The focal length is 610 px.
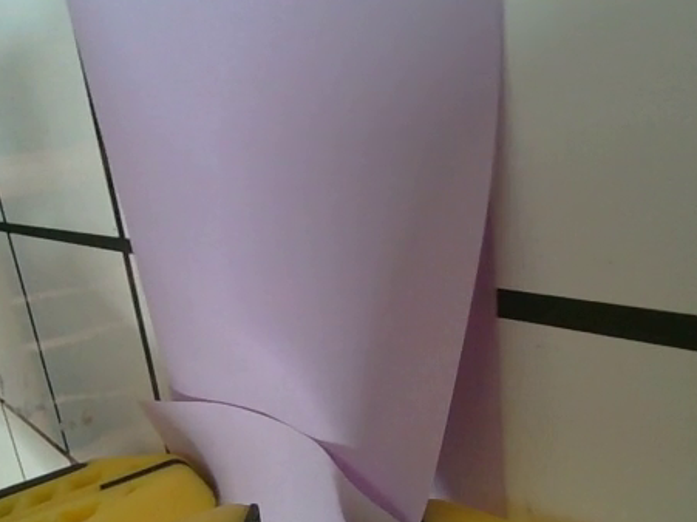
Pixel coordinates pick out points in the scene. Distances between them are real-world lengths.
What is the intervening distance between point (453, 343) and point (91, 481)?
0.394 ft

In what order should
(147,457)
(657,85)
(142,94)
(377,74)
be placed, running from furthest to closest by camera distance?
(147,457), (142,94), (377,74), (657,85)

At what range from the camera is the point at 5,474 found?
373mm

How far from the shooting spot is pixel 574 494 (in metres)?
0.080

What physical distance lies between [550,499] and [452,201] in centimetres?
4.3

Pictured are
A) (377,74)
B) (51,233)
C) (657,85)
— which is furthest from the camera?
(51,233)

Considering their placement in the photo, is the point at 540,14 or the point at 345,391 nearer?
the point at 540,14

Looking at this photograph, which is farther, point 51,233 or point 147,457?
point 51,233

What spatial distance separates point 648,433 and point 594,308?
0.016 meters

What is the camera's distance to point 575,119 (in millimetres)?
69

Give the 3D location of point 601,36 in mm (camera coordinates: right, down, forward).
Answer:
(26, -23, 65)

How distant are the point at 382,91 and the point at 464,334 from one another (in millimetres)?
35

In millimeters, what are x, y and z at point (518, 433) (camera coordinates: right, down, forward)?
(23, 24, 84)

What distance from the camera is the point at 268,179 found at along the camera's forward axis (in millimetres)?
107

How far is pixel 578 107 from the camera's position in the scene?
0.224ft

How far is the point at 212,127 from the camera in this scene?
0.115 metres

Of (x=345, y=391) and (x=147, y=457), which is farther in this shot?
(x=147, y=457)

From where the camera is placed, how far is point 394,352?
3.76 inches

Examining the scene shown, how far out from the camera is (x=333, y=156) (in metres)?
0.095

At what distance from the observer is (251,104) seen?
0.347 ft

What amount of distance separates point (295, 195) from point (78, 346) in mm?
137

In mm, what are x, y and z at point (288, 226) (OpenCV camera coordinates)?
(-11, -6, 107)

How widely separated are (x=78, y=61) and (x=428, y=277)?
111 mm
